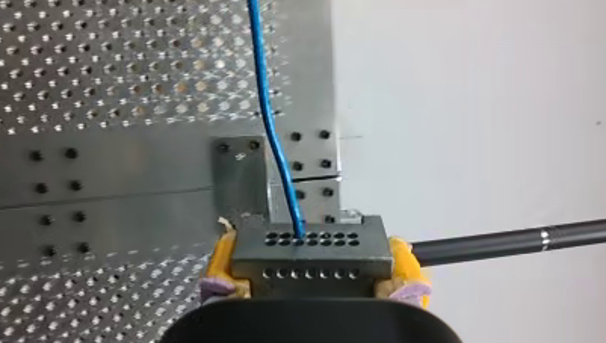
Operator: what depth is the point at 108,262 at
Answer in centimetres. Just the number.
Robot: 44.4
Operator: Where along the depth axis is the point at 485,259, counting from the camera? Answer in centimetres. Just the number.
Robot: 53.6
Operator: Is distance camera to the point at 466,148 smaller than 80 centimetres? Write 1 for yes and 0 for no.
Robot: 1
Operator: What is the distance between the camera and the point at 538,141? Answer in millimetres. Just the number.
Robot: 511
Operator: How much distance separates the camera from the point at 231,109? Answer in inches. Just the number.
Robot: 17.6
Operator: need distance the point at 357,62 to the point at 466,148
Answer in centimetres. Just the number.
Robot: 15.4
